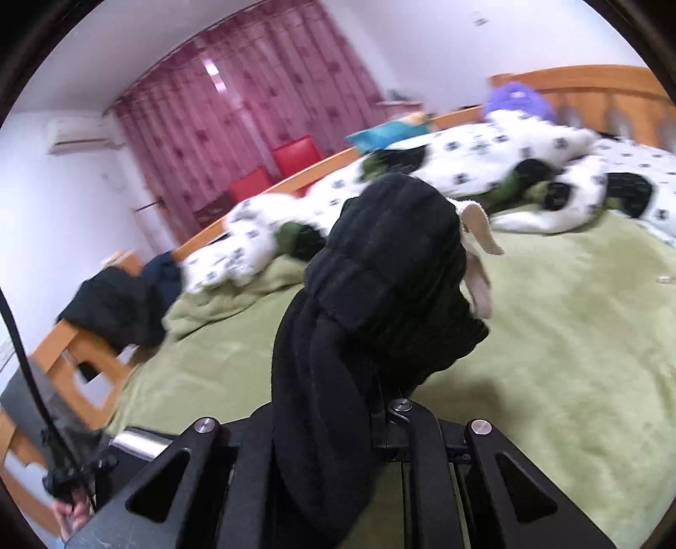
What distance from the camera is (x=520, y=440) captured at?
0.621 ft

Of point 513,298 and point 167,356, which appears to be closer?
point 513,298

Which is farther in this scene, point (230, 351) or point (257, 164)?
point (257, 164)

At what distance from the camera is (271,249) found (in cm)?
72.2

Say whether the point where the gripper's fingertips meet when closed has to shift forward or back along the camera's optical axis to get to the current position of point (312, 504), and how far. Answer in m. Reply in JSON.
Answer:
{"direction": "back", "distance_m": 0.079}

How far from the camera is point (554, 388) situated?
20.9 centimetres

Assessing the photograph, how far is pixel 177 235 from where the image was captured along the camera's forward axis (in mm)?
2203

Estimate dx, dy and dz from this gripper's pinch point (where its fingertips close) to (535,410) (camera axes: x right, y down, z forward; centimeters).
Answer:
(21.1, 9.8, 7.6)

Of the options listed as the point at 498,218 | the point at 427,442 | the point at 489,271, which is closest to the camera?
the point at 427,442

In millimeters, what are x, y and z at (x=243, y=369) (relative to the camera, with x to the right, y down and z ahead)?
(-216, 177, 518)

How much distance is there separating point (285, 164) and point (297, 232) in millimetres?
1582

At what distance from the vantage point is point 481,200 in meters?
0.527

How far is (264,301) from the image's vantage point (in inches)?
29.25

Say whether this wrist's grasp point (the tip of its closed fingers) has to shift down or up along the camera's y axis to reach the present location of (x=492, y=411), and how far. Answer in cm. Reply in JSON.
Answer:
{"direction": "down", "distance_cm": 10.4}

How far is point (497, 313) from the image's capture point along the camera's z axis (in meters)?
0.345

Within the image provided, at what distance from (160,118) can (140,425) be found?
261.2 centimetres

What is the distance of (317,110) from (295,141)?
1.238 feet

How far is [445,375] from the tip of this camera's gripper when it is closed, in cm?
24.1

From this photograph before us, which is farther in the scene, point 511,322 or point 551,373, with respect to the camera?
point 511,322

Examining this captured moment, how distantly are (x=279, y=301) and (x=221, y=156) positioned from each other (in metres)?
1.975

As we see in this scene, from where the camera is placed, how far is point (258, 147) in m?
1.974

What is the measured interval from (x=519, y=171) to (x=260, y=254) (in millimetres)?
694

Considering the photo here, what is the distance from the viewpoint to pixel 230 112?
1.765 meters

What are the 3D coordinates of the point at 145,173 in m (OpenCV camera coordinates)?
(-1.965, -1.141, 1.854)

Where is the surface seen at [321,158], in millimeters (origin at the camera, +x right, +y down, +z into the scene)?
(-183, -1090, 1994)

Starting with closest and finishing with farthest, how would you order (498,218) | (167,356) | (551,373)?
(551,373)
(498,218)
(167,356)

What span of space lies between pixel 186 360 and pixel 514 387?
0.813 m
